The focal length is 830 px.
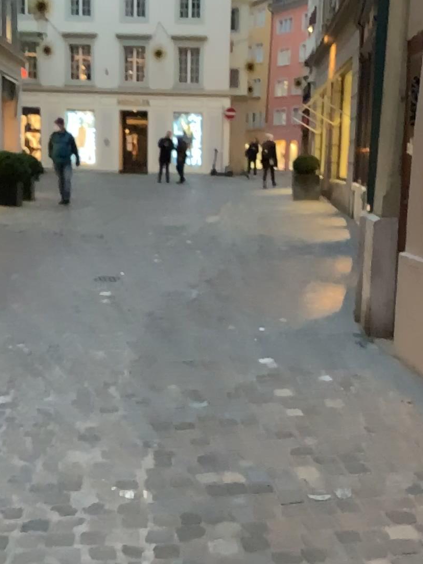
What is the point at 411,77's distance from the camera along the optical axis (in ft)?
15.5

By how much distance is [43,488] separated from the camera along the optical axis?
3000 mm

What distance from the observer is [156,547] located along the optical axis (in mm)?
2583

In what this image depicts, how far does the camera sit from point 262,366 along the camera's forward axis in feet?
14.5

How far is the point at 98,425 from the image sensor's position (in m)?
3.61

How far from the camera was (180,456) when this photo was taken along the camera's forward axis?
3.28m

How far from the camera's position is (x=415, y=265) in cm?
457

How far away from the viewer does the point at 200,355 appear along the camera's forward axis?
4612 mm

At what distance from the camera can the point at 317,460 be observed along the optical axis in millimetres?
3235
